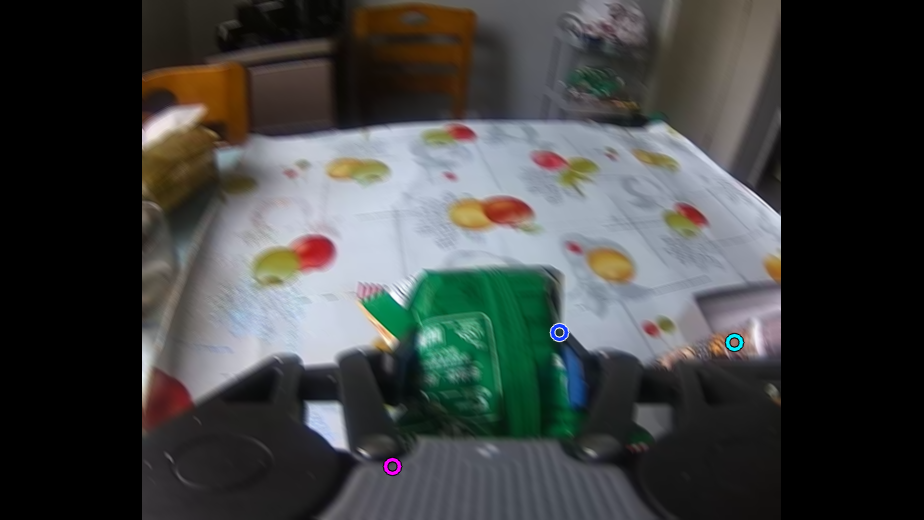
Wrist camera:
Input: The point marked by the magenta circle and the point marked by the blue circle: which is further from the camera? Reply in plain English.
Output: The point marked by the blue circle lies farther out.
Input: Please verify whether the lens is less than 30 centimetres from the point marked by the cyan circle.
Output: Yes.
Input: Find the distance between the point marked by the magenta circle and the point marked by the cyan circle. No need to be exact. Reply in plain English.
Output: Roughly 16 centimetres in a straight line.
